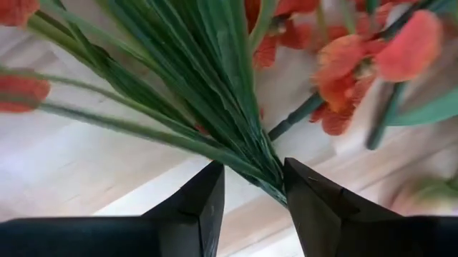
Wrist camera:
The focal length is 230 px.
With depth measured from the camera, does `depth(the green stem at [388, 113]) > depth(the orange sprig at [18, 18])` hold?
Yes.
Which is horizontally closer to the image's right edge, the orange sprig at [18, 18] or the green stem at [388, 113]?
The green stem.
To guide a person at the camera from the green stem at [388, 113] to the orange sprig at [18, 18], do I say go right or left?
Left.
